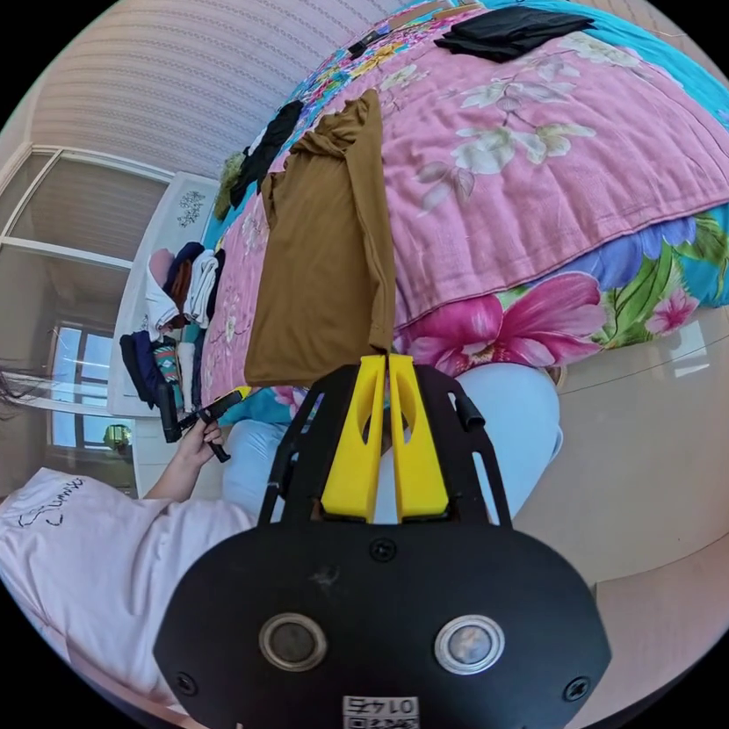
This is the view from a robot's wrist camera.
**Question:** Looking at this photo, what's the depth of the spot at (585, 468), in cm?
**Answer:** 44.0 centimetres.

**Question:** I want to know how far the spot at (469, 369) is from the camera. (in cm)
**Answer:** 24.3 centimetres.

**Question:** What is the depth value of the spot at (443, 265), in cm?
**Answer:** 20.9 centimetres.

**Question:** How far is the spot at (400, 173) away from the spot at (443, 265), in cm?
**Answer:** 16.4 centimetres.

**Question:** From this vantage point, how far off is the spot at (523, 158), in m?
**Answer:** 0.152 metres.

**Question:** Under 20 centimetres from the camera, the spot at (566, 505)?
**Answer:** No.

